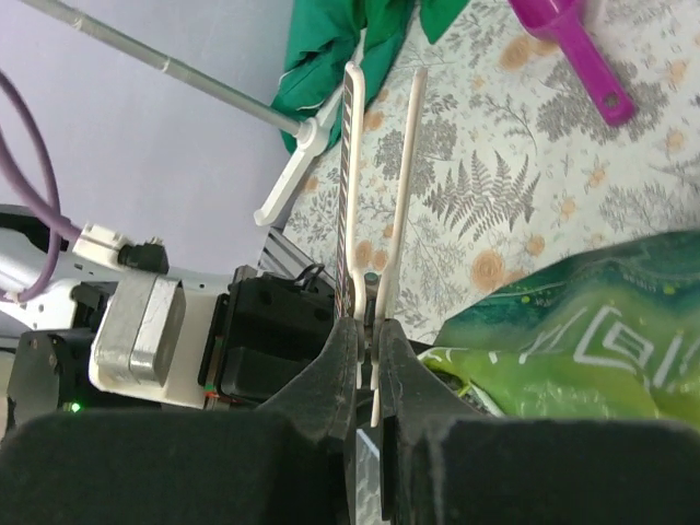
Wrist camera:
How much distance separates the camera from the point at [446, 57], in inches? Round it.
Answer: ~23in.
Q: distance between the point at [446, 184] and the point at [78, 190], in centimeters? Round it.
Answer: ~56cm.
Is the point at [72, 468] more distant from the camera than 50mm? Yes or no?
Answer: No.
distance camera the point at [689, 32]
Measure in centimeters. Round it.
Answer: ~35cm.
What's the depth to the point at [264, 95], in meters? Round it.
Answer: ~0.82m.
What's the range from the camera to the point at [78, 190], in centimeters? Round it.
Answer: ~74cm.
